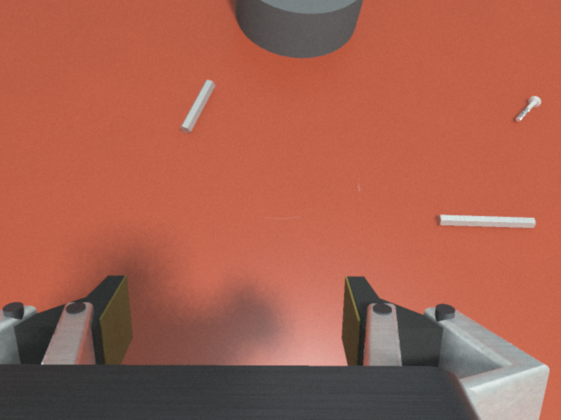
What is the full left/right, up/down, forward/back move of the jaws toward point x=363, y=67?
0.090 m right, 0.043 m up, 0.323 m forward
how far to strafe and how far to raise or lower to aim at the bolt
0.230 m right, 0.016 m up
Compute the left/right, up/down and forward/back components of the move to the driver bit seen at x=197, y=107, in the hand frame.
0.048 m left, 0.017 m up, 0.266 m forward
